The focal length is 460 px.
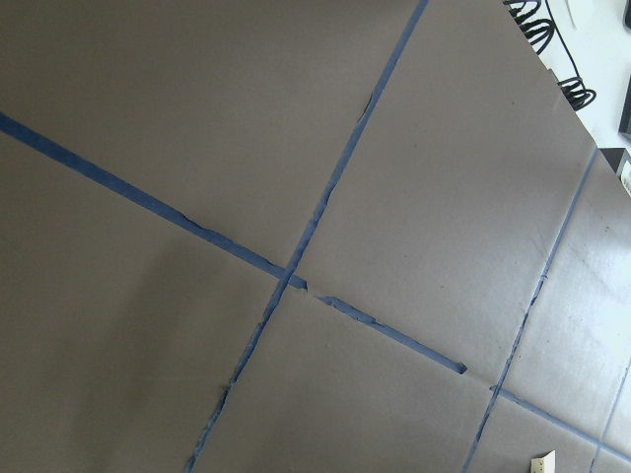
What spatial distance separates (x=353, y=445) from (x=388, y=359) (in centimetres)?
9.9

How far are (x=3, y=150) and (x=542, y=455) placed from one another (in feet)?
2.689

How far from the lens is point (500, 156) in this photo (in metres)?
0.567

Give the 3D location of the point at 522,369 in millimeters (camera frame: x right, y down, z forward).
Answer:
(298, 188, 662)

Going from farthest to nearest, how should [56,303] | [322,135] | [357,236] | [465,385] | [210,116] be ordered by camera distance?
[465,385] > [357,236] > [322,135] > [210,116] > [56,303]

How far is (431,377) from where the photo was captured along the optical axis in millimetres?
549

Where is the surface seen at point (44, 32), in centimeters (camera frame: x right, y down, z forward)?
(-17.2, -13.2, 29.0)

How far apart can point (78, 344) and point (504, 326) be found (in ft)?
1.706

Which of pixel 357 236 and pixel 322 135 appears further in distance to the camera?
pixel 357 236

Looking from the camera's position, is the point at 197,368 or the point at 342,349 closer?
the point at 197,368

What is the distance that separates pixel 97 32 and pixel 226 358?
0.870 ft

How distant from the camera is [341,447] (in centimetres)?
48.2

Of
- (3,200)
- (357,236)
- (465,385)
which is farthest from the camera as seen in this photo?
(465,385)

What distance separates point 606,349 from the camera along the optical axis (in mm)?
812

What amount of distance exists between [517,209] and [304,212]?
33.2 centimetres

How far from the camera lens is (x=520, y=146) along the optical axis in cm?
58.8

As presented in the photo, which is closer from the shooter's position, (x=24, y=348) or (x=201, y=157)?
(x=24, y=348)

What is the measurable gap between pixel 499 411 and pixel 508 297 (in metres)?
0.166

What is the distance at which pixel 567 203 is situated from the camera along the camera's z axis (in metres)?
0.673

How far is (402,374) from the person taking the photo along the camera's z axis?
0.521 meters

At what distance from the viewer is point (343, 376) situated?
1.544ft

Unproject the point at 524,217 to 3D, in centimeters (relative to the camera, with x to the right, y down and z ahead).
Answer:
(27.8, -2.9, 61.4)

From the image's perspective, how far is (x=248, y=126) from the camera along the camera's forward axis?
37.6 cm
